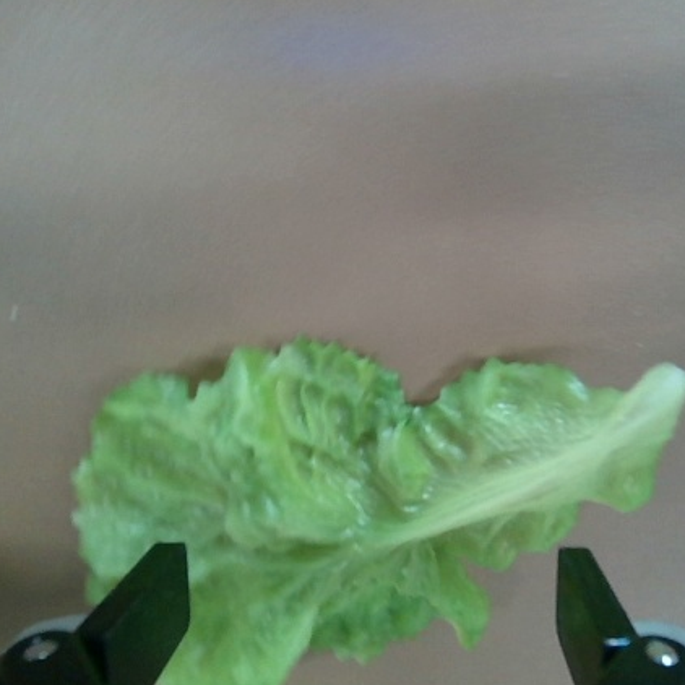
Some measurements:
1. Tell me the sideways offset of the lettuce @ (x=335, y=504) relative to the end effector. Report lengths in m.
0.012 m to the left
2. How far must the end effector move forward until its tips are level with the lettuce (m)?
0.006 m
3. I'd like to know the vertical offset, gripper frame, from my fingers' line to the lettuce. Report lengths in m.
0.013 m up
